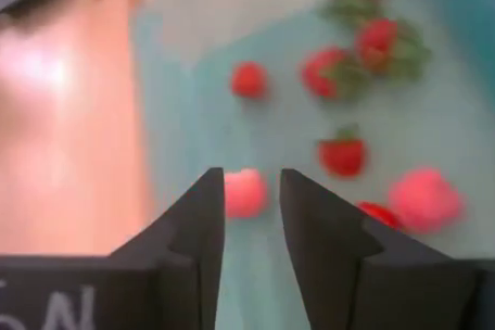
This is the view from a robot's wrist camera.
<question>Is the small strawberry at pixel 343,150 narrow enough to fit between the fingers when they open to 0.06 meters? Reply YES or NO.</question>
<answer>YES</answer>
<question>For the small strawberry at pixel 343,150 to end up horizontally centred in the image, which way sideways does it need to move?</question>
<answer>Left</answer>
